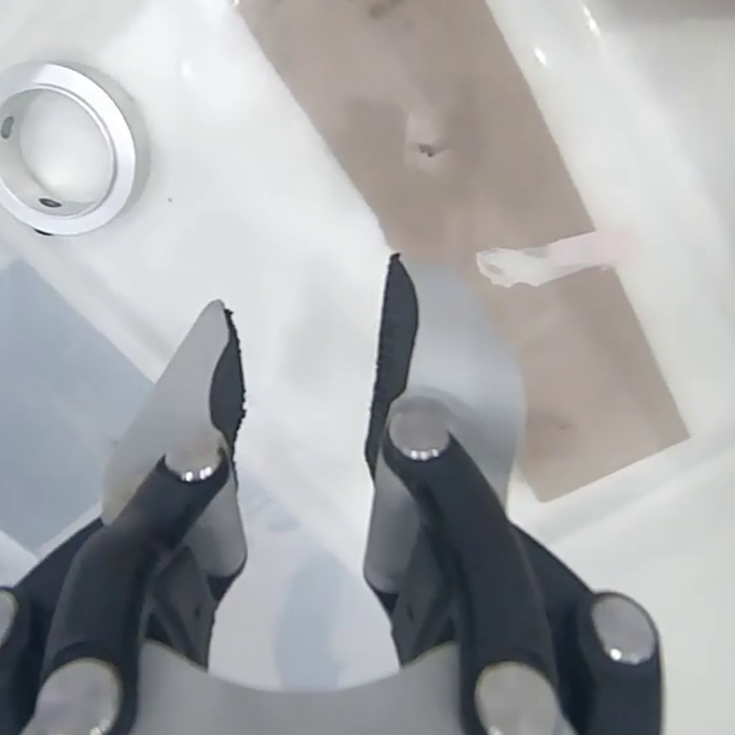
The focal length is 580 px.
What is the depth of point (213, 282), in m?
0.193
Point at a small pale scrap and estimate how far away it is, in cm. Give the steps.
Position in the image: (556, 260)
Edges: (481, 274), (628, 248)
Apparent size = sqrt((628 - 481)**2 + (274 - 248)**2) = 149 px
Actual size ~ 4.8 cm
Depth = focal length * actual size / apparent size = 580 * 4.8 / 149 = 18.7 cm
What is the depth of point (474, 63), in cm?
16.2
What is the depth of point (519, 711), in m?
0.055
